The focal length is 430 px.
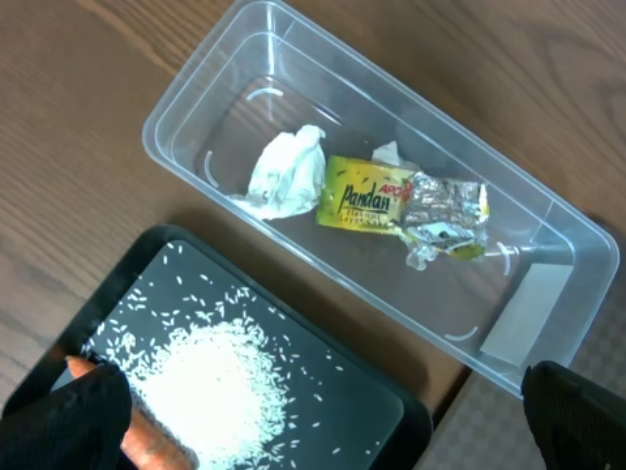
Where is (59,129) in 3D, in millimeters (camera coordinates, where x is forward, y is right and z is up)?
(347, -206, 85)

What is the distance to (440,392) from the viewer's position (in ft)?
1.213

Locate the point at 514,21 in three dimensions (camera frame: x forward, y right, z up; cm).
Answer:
(40.7, 19.8, 20.9)

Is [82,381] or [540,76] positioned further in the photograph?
[540,76]

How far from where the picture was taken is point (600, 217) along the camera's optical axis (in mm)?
403

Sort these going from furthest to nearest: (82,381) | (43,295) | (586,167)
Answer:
(586,167)
(43,295)
(82,381)

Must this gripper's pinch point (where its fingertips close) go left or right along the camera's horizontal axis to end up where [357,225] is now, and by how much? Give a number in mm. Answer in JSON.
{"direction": "right", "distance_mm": 34}

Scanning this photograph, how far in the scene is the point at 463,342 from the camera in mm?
375

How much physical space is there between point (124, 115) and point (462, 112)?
299 millimetres

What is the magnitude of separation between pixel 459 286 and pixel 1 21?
0.445 m

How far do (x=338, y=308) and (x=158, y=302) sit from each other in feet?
0.485

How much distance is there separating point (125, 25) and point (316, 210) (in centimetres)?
22.5

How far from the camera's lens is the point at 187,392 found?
34.1 centimetres

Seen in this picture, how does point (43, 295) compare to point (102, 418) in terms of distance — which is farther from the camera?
point (43, 295)

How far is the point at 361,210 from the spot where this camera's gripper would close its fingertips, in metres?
0.245

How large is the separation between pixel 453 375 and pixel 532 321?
3.38 inches

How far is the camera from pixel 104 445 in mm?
87

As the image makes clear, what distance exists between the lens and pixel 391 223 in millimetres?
324

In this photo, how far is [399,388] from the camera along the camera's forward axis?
0.356 metres

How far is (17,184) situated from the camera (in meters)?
0.341

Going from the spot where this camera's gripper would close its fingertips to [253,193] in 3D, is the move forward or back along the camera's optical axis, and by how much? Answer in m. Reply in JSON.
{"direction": "forward", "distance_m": 0.232}

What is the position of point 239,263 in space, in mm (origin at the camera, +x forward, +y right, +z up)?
(357, -61, -23)

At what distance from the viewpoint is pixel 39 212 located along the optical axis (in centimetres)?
34.1

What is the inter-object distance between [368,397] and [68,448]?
313mm

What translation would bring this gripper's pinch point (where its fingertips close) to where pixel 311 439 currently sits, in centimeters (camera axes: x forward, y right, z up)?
(25.5, -0.3, -13.6)

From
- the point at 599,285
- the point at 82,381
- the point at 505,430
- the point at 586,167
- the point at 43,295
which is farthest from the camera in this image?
the point at 586,167
